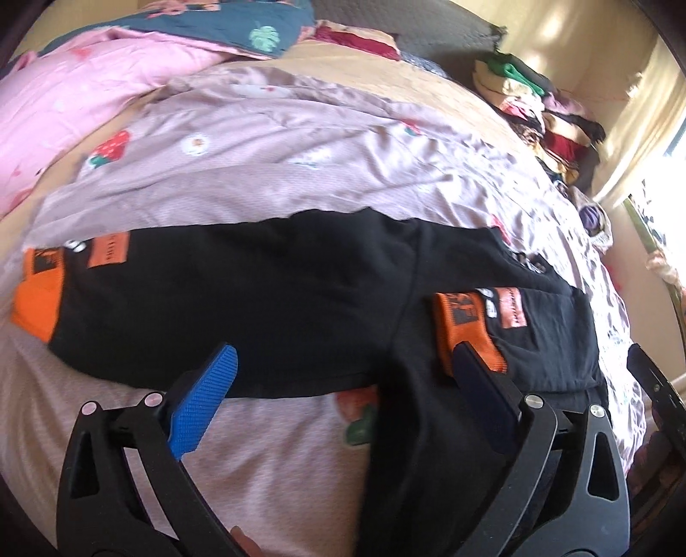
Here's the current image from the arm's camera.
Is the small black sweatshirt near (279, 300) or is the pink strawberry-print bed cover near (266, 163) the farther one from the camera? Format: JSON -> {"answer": "pink strawberry-print bed cover"}
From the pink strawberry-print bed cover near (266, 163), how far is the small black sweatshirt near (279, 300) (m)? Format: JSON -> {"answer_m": 0.173}
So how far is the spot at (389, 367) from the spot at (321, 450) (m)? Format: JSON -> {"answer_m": 0.075}
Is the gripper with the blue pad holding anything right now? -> No, its jaws are open and nothing is gripped between them.
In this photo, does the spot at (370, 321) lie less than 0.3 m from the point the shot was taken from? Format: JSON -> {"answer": true}
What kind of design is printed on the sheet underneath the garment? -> It has strawberries and white flowers on a pale background.
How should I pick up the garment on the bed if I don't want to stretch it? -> Lift it gently with both grippers.
